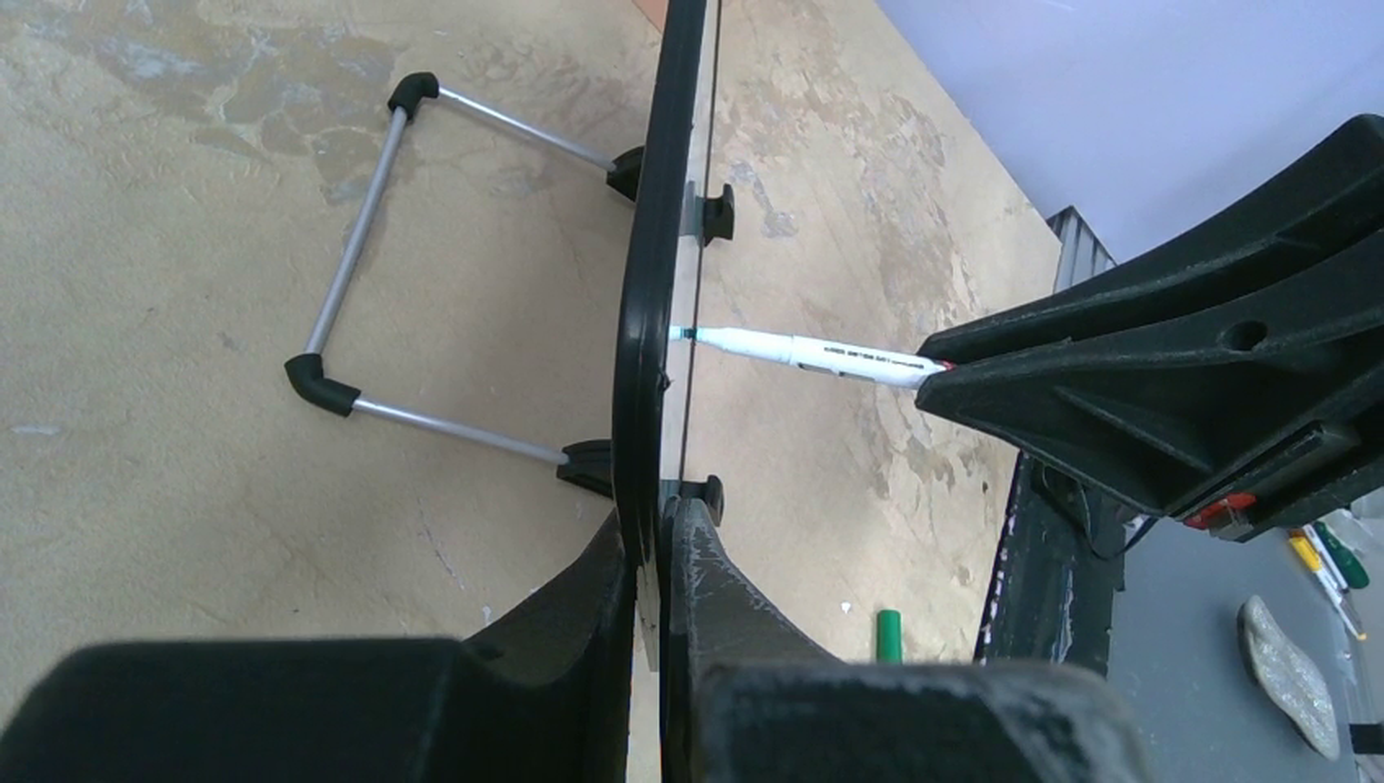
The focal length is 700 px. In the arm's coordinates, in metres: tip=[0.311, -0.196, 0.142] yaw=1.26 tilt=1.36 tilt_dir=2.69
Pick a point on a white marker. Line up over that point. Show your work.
White marker: pixel (891, 367)
Going straight down, the gripper lands at: (470, 613)
Offset right in the picture ≈ 0.075 m
Offset up in the picture ≈ 0.060 m
Picture right, in the arm's axes = (cos(yaw), sin(yaw)) = (cos(1.26), sin(1.26)) = (0.306, 0.952)
Picture up, in the arm's axes = (-sin(yaw), cos(yaw)) = (-0.952, 0.306)
Move = offset right · picture right + offset up · picture up = 0.075 · (0.306, 0.952) + 0.060 · (-0.952, 0.306) = (-0.034, 0.090) m
Target = tip + move = (0.311, -0.196) + (-0.034, 0.090) = (0.277, -0.106) m
Distance to move = √((-0.034)² + 0.090²) = 0.096 m
Already lined up (within 0.02 m)? 0.096 ≥ 0.02, so no
